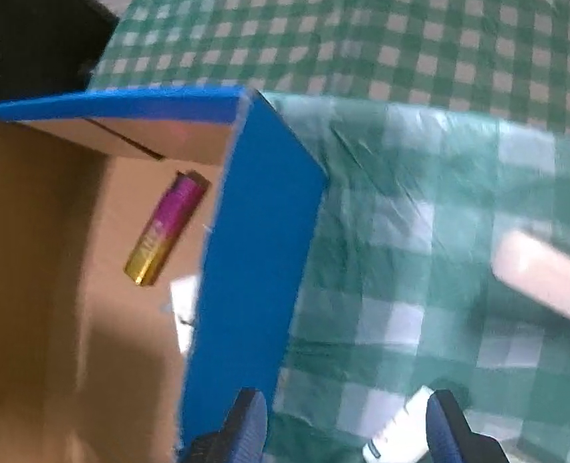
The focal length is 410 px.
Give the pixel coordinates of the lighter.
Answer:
(164,228)

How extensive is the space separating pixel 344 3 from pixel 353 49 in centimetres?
10.9

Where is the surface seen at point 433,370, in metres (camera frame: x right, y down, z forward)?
(0.080, 0.075, 0.205)

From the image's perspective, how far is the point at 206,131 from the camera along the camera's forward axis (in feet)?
0.629

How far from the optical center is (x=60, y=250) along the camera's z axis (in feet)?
1.035

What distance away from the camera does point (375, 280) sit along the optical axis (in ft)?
0.738

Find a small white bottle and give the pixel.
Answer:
(399, 442)

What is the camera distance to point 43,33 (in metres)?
0.866

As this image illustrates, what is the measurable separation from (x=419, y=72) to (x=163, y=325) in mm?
522

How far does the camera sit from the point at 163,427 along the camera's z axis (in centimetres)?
25.6

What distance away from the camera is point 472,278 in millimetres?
207

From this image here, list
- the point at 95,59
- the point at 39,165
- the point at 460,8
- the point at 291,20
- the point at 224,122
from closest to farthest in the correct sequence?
the point at 224,122
the point at 39,165
the point at 460,8
the point at 291,20
the point at 95,59

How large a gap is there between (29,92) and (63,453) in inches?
37.67

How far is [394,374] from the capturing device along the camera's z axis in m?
0.212

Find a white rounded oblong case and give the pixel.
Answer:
(559, 279)

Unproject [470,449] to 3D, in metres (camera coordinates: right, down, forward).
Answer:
(0.041, 0.049, 0.076)

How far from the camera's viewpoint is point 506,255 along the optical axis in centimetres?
17.7

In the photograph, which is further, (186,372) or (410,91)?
(410,91)

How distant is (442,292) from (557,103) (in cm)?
49.5

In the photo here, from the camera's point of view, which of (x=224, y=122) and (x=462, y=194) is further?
(x=462, y=194)
